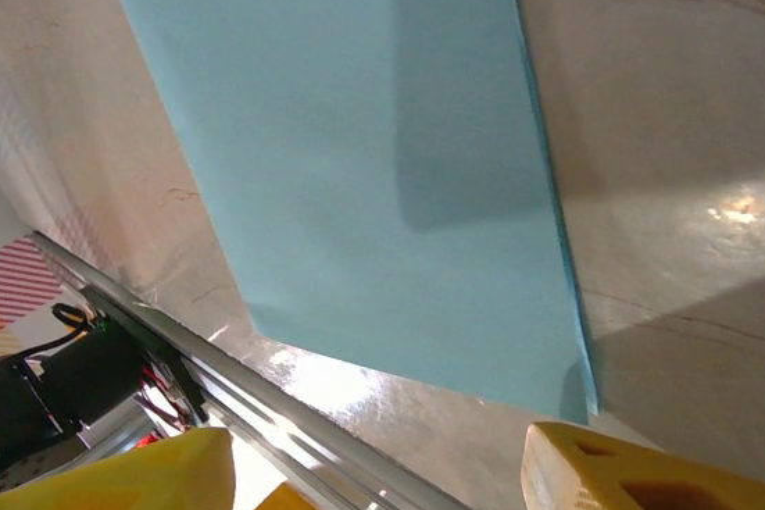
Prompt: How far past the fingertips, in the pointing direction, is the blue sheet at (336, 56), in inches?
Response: 1.2 in.

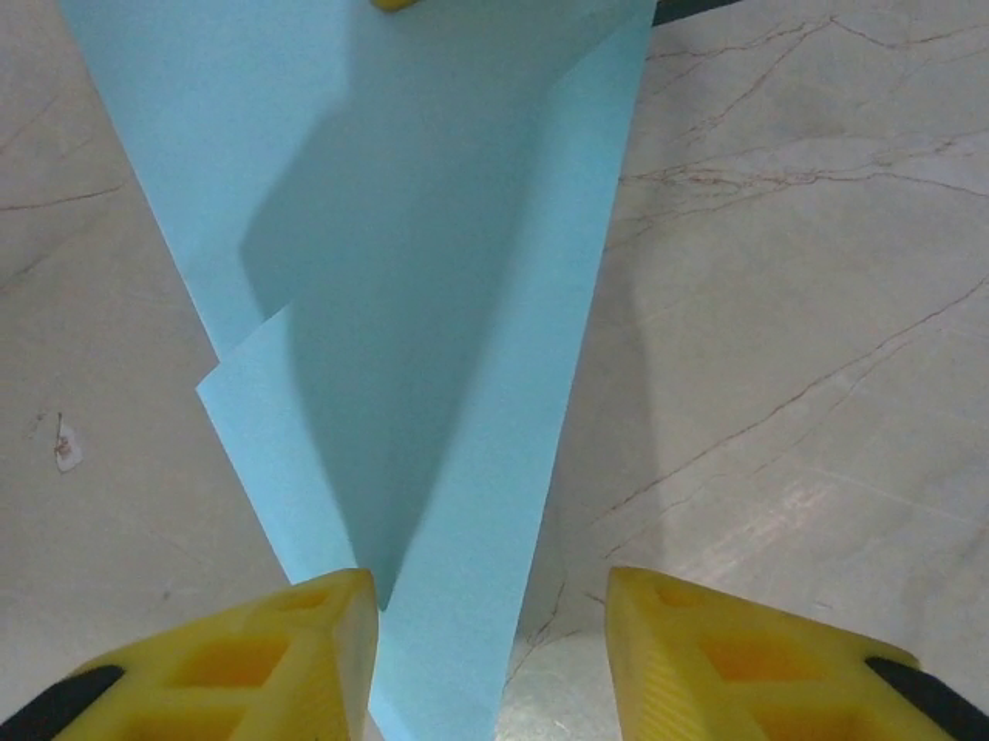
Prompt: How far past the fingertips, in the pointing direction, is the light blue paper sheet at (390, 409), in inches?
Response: 1.7 in.

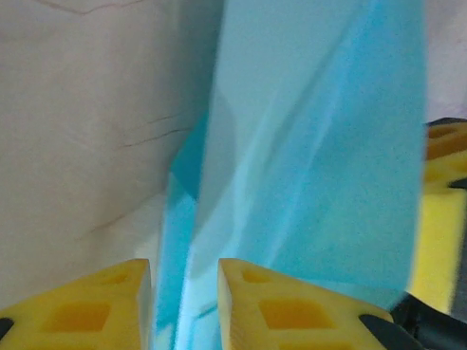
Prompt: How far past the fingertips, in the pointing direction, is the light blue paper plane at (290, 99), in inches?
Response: 1.9 in.

